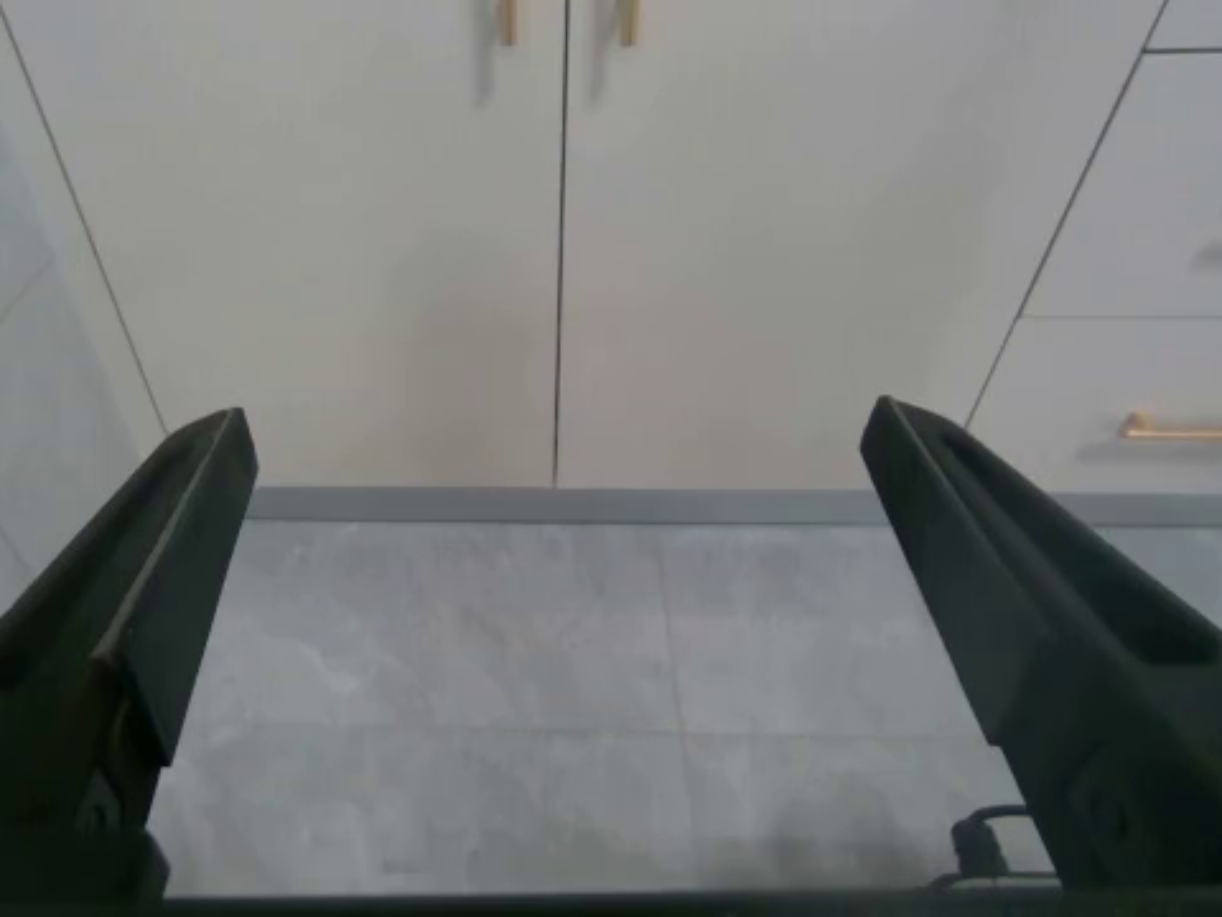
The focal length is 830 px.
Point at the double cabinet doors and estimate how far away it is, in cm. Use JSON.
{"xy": [451, 230], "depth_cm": 70.6}
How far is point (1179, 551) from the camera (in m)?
0.966
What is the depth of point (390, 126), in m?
0.644
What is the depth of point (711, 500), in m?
1.018
